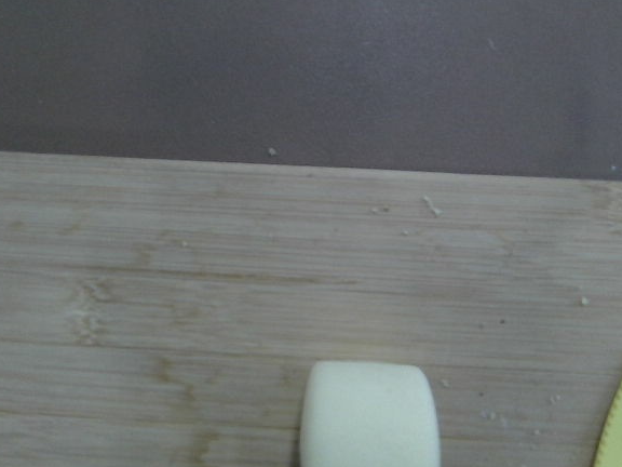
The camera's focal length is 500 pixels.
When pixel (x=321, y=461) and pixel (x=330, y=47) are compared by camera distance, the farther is pixel (x=330, y=47).
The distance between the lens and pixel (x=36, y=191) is 0.17 meters.
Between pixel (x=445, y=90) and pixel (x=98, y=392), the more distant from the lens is pixel (x=445, y=90).
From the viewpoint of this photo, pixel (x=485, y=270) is 0.17 meters away.
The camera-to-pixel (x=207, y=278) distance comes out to 0.17 meters.
